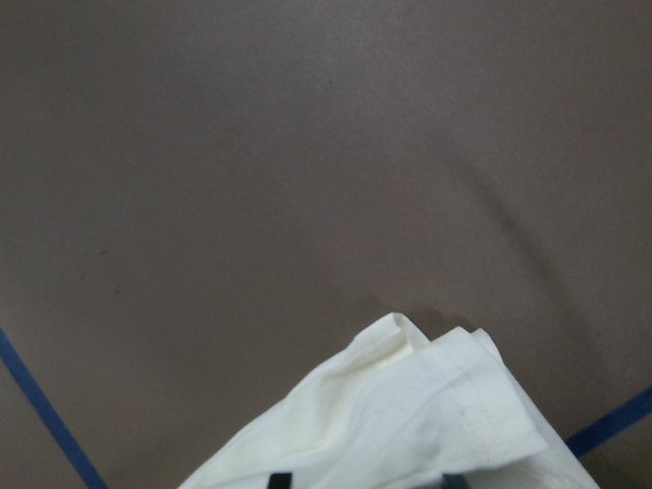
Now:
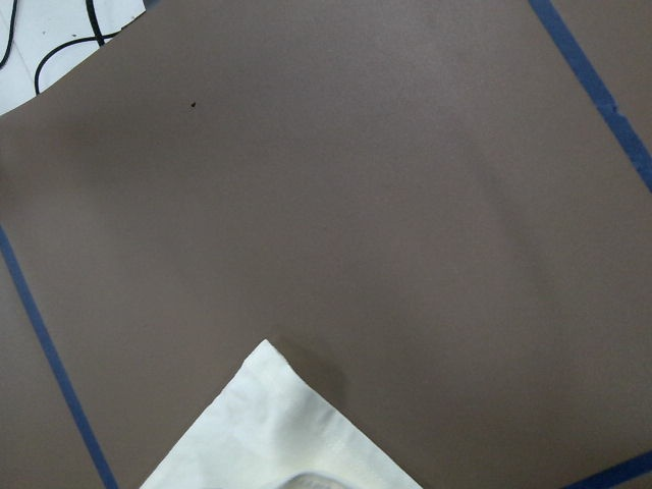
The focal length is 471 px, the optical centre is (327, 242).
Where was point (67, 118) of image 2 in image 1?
out of view
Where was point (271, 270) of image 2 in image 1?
[264, 155]
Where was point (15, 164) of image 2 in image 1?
out of view
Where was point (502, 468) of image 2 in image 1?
[598, 356]
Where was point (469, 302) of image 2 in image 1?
[530, 153]
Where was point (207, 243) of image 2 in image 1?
[173, 134]
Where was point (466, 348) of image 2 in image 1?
[533, 213]
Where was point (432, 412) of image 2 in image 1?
[499, 301]
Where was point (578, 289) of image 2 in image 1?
out of view
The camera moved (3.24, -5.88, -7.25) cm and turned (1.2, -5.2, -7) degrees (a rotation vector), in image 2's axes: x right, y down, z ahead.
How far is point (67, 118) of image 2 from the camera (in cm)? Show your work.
Match in image 1: out of view, so can't triangulate
Depth by eye ≈ 34.9 cm
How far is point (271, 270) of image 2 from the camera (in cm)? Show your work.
Match in image 1: (264, 155)
Lens distortion: small
Without the rotation = (264, 155) rotated by (-1.2, 5.2, 7) degrees = (317, 161)
Shift in y = 161 − 270 = -109 px
Pixels from centre = 161 − 242 = -81 px
Depth = (focal length × move down − pixels from centre × move ahead) ÷ shift = (471 × (-5.88) − (-81) × (-7.25)) ÷ (-109) = (-2769.48 − 587.25) ÷ (-109) = -3356.73 ÷ (-109) = 30.8 cm
